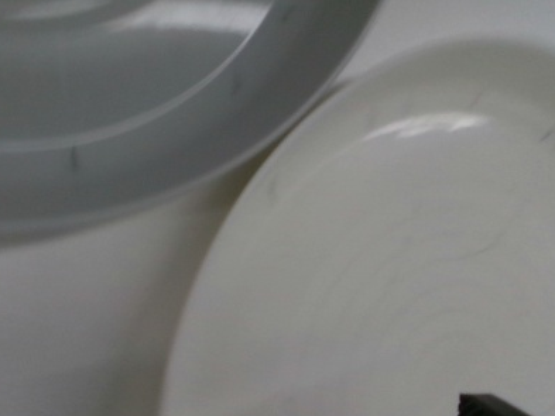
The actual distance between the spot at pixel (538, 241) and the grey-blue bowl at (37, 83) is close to 6 inches.
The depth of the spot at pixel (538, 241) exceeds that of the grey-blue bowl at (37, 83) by 2 inches.
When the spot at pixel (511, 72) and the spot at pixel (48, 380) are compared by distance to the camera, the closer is the spot at pixel (48, 380).
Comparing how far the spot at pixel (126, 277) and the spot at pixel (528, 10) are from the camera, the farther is the spot at pixel (528, 10).
